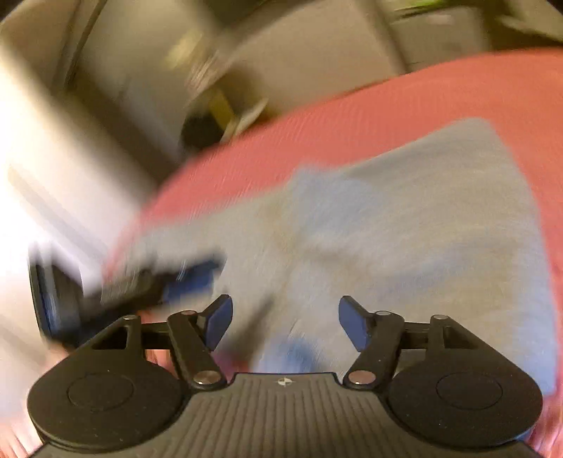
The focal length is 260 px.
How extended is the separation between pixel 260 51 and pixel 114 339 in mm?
2034

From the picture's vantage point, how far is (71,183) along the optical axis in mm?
1557

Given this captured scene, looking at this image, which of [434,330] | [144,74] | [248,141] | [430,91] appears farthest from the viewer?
[144,74]

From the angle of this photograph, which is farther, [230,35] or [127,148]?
[127,148]

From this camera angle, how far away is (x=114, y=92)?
2103mm

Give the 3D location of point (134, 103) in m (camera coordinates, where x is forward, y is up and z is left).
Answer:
(2.212, 1.478, 1.631)

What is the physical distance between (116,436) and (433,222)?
241mm

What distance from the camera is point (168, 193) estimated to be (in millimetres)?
813

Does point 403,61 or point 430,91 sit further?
point 403,61

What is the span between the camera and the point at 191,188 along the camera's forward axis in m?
0.677

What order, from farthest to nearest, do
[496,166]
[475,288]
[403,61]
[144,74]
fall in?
[144,74] → [403,61] → [496,166] → [475,288]

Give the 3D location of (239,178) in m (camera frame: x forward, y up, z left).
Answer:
(0.511, 0.123, 0.091)

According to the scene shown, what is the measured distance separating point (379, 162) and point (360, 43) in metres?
1.628

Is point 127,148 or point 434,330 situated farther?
point 127,148

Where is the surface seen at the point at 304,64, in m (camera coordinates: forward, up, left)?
(1.558, 1.242, -0.137)

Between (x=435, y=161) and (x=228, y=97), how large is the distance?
2082 mm

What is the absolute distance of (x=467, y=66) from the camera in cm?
30.3

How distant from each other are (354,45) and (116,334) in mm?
1902

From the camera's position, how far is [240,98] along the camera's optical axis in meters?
1.871

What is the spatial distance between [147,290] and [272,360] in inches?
5.33

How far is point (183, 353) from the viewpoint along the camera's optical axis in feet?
0.222

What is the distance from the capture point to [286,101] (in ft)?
6.045

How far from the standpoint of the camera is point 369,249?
0.758 feet
